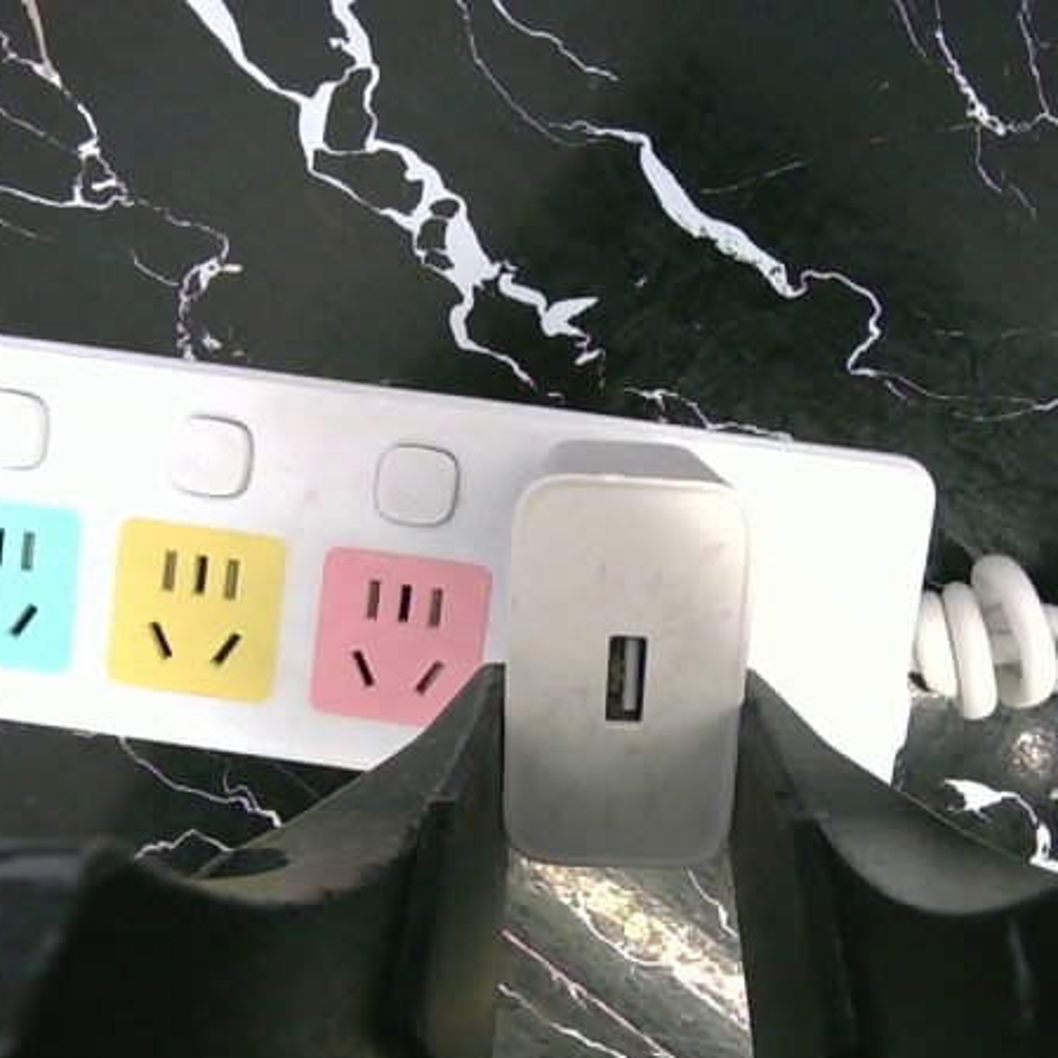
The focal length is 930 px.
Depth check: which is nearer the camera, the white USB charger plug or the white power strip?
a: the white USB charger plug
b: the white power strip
a
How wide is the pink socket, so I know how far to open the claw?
33 mm
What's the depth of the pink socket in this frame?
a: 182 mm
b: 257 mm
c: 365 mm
a
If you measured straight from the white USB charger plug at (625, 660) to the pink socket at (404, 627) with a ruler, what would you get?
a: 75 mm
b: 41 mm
a
